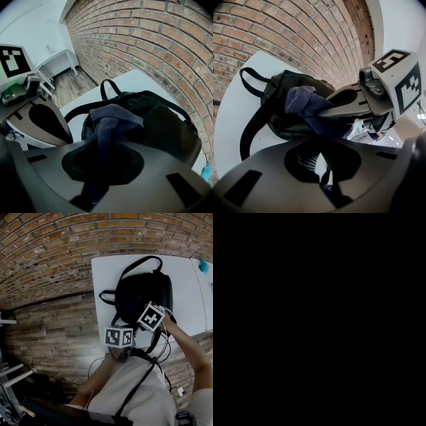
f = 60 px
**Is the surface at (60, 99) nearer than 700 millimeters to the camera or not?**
no

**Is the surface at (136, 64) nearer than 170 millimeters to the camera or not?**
no

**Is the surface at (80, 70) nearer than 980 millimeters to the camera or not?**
no

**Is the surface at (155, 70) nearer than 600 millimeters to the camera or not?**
yes

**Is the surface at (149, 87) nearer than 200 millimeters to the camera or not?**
no

